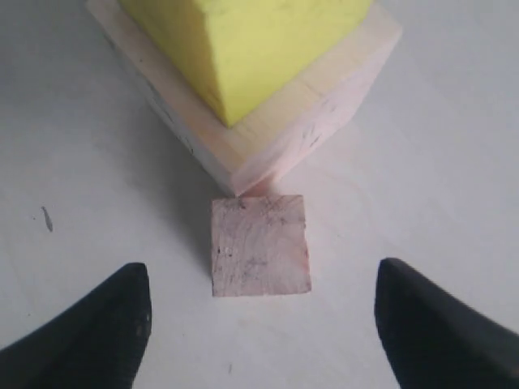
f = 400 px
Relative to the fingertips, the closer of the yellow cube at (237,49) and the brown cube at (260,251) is the brown cube.
